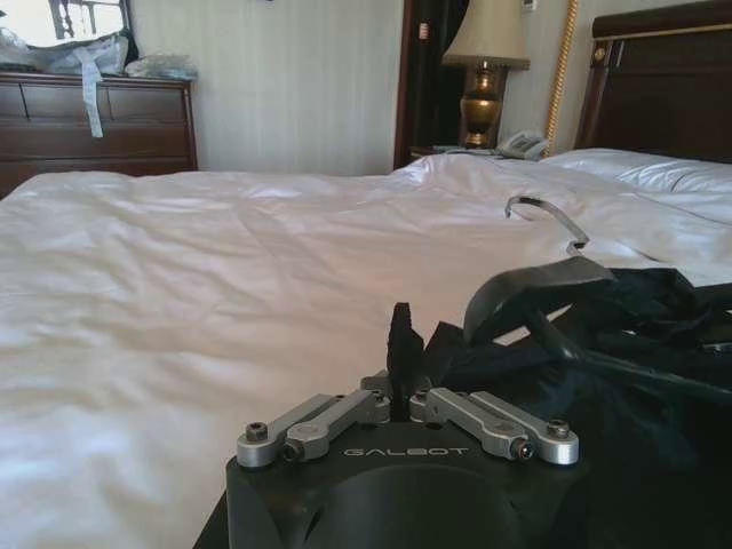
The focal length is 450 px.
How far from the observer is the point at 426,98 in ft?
11.276

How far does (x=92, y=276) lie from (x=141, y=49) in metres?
2.729

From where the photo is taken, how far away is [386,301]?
561 millimetres

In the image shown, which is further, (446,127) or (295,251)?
(446,127)

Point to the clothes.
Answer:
(641, 332)

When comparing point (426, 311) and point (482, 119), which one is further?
point (482, 119)

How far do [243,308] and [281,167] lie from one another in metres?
3.003

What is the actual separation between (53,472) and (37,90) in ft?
8.490

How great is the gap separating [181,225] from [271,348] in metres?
0.487

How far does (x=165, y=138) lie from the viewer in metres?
2.500

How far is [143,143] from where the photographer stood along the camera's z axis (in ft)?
8.069

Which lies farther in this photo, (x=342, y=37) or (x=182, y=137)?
(x=342, y=37)

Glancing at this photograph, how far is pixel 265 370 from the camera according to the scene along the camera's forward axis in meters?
0.401

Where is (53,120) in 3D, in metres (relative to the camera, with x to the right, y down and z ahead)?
(-1.583, -0.801, 2.252)

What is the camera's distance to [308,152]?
3.402 m

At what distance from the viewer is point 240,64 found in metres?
2.980

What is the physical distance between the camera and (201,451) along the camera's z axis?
30.9 cm

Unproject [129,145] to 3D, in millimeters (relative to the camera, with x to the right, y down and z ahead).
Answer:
(-1293, -729, 2437)
